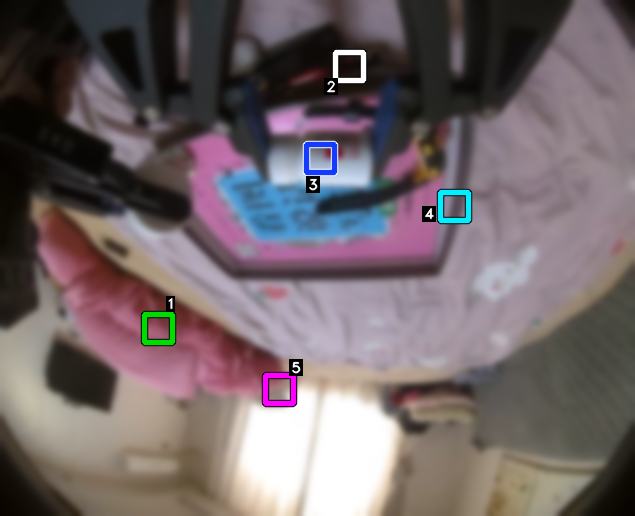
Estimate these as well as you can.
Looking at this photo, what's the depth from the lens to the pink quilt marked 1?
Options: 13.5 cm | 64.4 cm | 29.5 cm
64.4 cm
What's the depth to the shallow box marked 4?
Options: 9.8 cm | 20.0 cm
20.0 cm
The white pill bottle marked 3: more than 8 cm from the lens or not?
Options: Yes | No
Yes
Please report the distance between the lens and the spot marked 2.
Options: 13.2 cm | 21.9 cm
13.2 cm
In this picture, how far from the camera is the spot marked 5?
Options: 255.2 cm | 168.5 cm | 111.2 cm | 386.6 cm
255.2 cm
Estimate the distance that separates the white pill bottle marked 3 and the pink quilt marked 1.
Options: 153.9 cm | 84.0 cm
84.0 cm
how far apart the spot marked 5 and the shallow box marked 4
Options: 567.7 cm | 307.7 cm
307.7 cm
